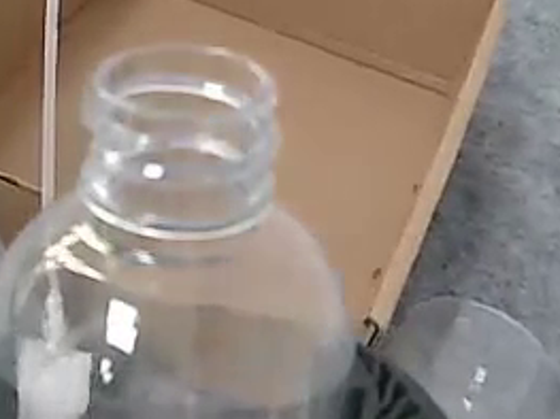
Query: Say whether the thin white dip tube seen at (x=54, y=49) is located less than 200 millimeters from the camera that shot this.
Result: Nope
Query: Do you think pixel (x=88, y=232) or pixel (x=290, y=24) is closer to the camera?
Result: Pixel (x=88, y=232)
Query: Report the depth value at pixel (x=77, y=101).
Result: 329 millimeters
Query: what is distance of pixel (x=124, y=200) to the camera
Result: 112 millimeters
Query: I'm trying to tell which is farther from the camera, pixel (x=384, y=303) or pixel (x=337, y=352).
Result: Pixel (x=384, y=303)
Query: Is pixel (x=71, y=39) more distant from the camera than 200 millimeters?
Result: Yep
